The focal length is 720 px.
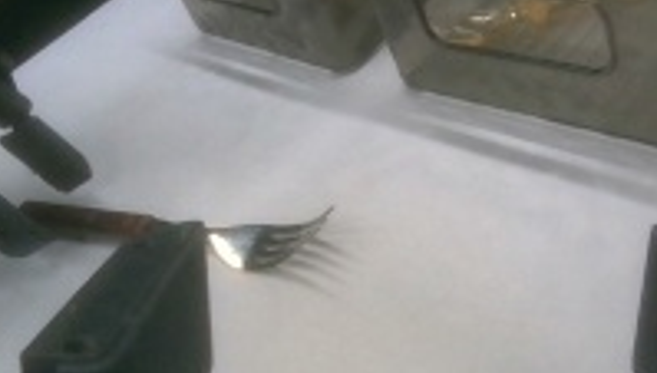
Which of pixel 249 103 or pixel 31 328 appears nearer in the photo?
pixel 31 328

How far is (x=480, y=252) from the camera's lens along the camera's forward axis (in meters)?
0.251

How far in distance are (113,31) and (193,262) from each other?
46.8 centimetres

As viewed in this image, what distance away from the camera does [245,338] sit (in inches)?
10.44

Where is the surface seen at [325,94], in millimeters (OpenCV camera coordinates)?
(-1, -46, 363)

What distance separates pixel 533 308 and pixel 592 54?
127 millimetres

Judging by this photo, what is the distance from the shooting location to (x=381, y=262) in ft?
0.874

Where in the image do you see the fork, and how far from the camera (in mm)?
[226, 236], 312 mm

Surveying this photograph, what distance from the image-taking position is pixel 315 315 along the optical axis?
0.853 feet

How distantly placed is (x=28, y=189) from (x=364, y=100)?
200 millimetres

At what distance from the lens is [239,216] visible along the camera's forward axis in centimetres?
32.0

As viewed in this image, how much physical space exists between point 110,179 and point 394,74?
0.158 meters

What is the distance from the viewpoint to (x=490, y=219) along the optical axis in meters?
0.260

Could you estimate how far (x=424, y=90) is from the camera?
33.2 cm

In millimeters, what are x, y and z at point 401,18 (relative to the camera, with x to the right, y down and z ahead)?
(31, -70, 303)

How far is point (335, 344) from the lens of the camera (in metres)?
0.246

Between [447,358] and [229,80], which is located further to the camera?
[229,80]

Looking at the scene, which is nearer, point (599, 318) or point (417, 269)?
point (599, 318)
